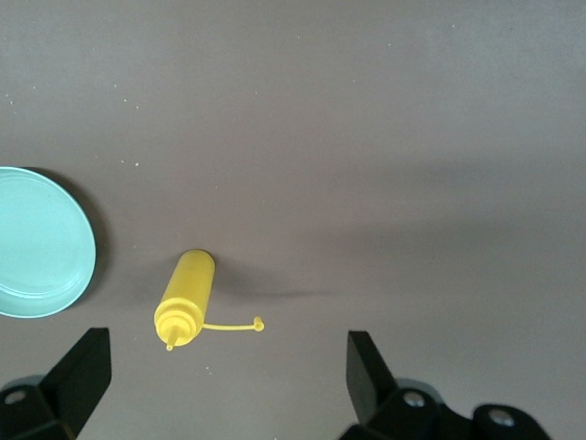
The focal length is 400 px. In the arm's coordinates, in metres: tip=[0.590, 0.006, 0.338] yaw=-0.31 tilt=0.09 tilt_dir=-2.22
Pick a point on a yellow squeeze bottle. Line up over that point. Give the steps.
Yellow squeeze bottle: at (180, 310)
Where the gripper would land: (255, 184)
Offset right in the picture ≈ -0.068 m
Offset up in the picture ≈ -0.094 m
Picture right, in the arm's axes = (cos(yaw), sin(yaw)) = (cos(-0.31), sin(-0.31)) = (0.952, -0.305)
Picture up, in the arm's axes = (-sin(yaw), cos(yaw)) = (0.305, 0.952)
Move = offset right × picture right + offset up × picture up = -0.068 × (0.952, -0.305) + (-0.094) × (0.305, 0.952) = (-0.093, -0.069) m
New position = tip + move = (0.590, 0.006) + (-0.093, -0.069) = (0.497, -0.063) m
Length of the move = √((-0.093)² + (-0.069)²) = 0.116 m
Lined up already (within 0.02 m)? 0.116 ≥ 0.02, so no
